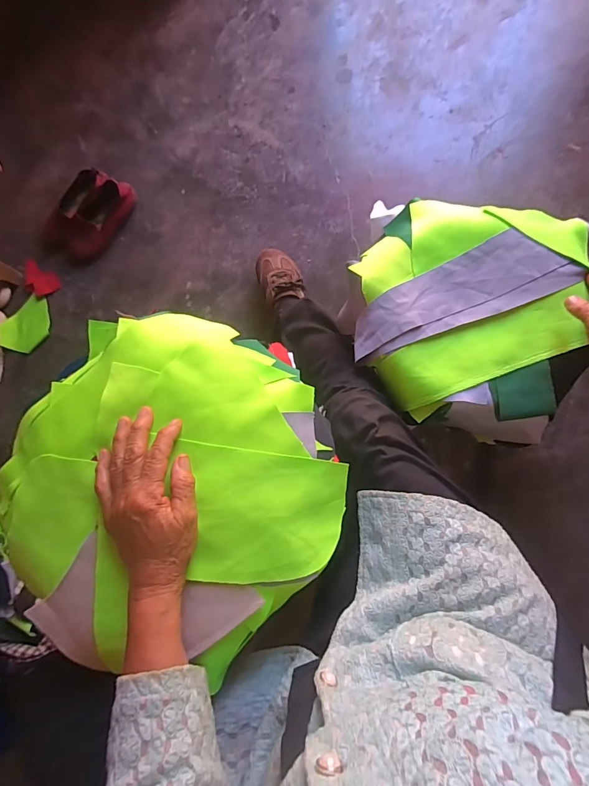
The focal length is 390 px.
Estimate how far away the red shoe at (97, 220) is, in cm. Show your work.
Edge pixels: (125, 182), (72, 261)
Actual size across the view: about 23.4 cm
Apparent size = sqrt((125 - 72)^2 + (261 - 182)^2) = 95 px
Depth = focal length * actual size / apparent size = 390 * 23.4 / 95 = 96.1 cm
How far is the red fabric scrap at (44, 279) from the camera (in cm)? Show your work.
Edge pixels: (24, 266), (60, 288)
Actual size across the view: about 10.9 cm
Apparent size = sqrt((60 - 24)^2 + (288 - 266)^2) = 42 px
Depth = focal length * actual size / apparent size = 390 * 10.9 / 42 = 101.2 cm
